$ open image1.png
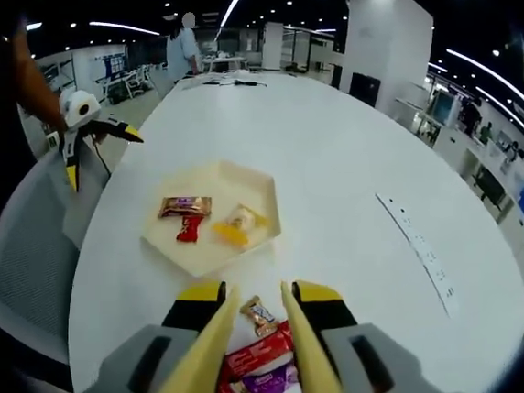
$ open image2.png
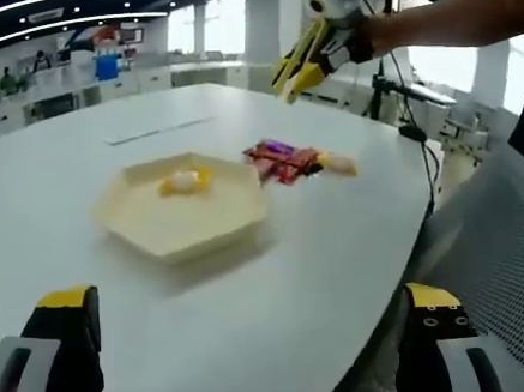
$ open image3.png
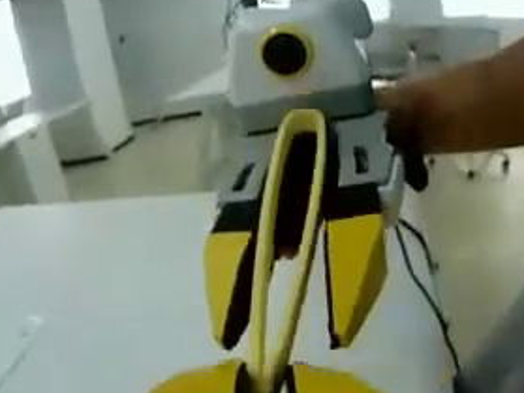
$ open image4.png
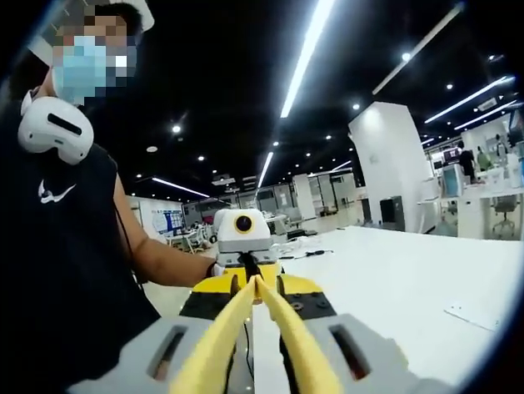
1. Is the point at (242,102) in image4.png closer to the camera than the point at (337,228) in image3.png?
No.
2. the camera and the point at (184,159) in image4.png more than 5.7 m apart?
No.
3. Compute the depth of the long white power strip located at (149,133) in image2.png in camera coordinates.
0.554 m.
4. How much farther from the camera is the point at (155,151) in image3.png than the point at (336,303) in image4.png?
3.425 m.
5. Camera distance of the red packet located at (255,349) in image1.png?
0.151 m.
